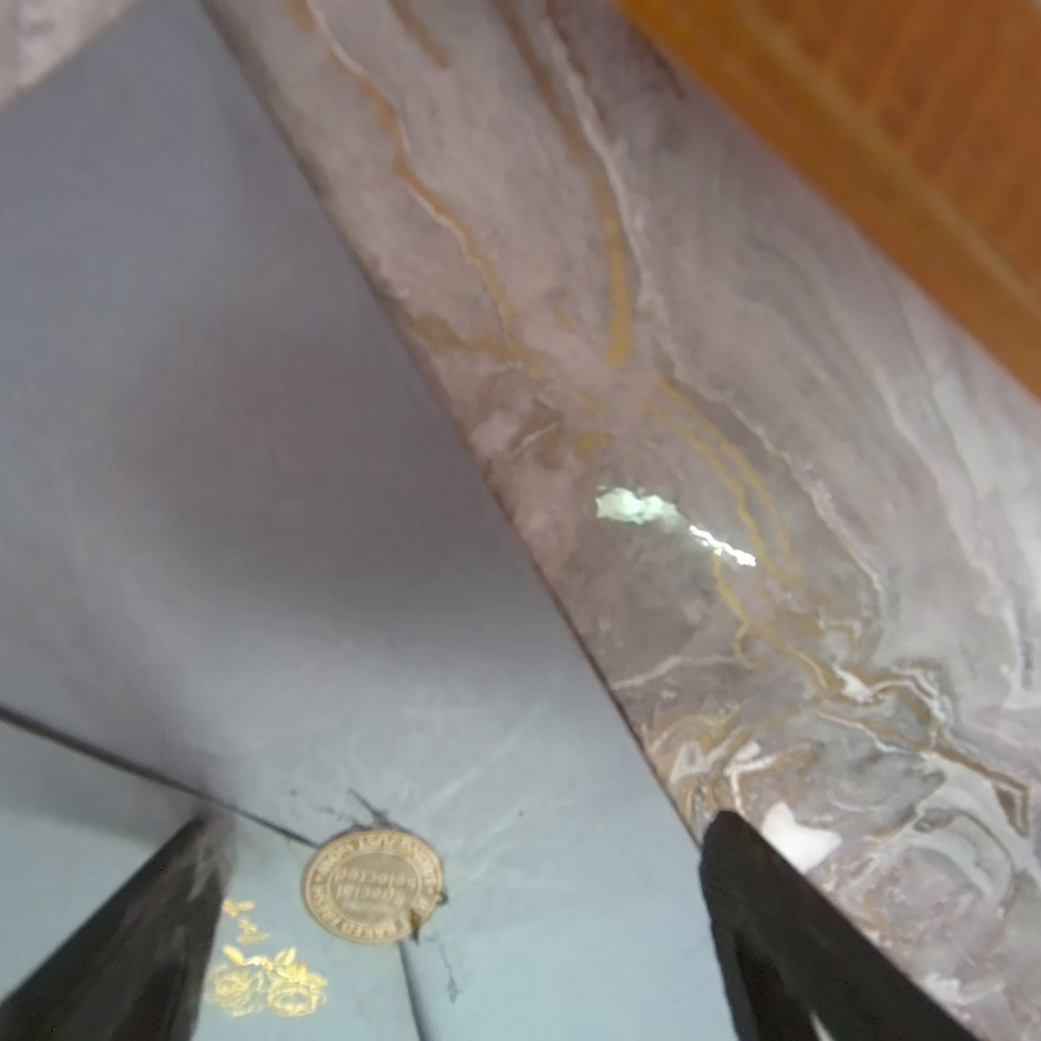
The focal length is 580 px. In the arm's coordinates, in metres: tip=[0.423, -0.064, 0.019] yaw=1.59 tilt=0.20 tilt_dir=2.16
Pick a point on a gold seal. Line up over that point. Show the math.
Gold seal: at (374, 887)
Spot straight below the gripper: (458, 804)
Gap right in the picture ≈ -0.015 m
Gap up in the picture ≈ -0.017 m
Picture right, in the arm's axes = (cos(yaw), sin(yaw)) = (cos(1.59), sin(1.59)) = (-0.019, 1.000)
Picture up, in the arm's axes = (-sin(yaw), cos(yaw)) = (-1.000, -0.019)
Move = gap right * picture right + gap up * picture up = -0.015 * (-0.019, 1.000) + (-0.017) * (-1.000, -0.019) = (0.017, -0.015) m
Target = tip + move = (0.423, -0.064) + (0.017, -0.015) = (0.440, -0.079) m
Length of the move = sqrt(0.017^2 + (-0.015)^2) = 0.023 m
Already lined up (within 0.02 m)? 0.023 >= 0.02, so no
